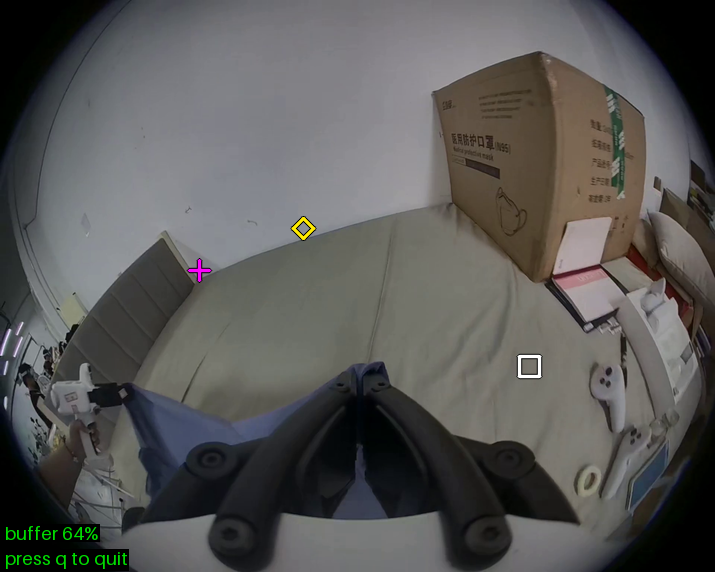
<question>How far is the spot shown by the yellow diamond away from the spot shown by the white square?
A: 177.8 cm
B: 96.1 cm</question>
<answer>B</answer>
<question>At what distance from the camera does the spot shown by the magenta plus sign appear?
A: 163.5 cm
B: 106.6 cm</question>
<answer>B</answer>
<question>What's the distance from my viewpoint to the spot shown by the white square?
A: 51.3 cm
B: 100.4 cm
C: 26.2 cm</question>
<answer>C</answer>
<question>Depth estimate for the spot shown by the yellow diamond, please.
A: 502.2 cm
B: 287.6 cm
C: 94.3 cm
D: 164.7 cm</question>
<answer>C</answer>
